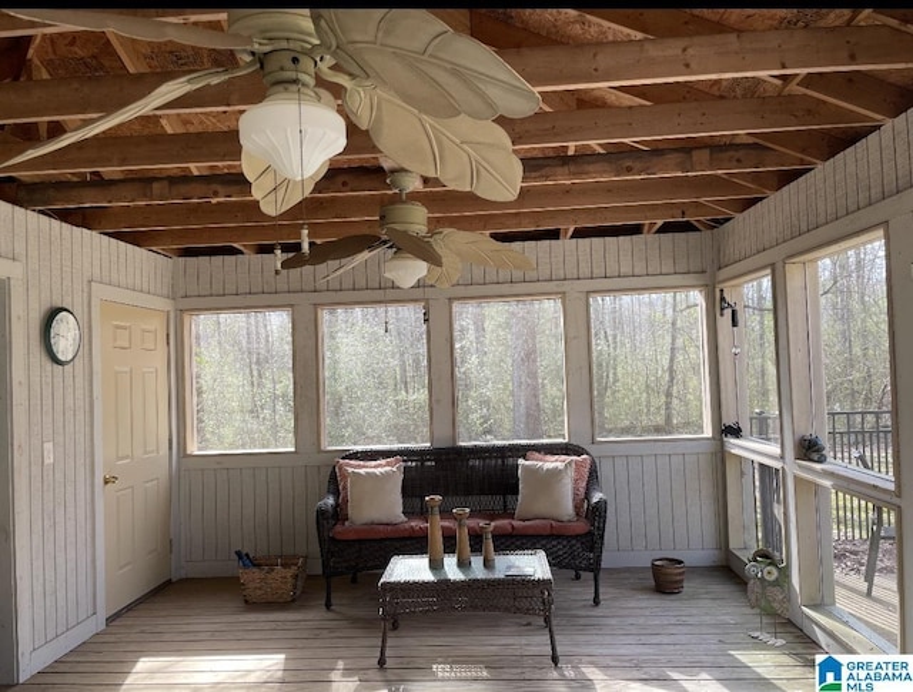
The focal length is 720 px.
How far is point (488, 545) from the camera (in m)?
4.102
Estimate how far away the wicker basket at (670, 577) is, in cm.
496.9
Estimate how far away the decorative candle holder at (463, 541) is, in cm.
412.9
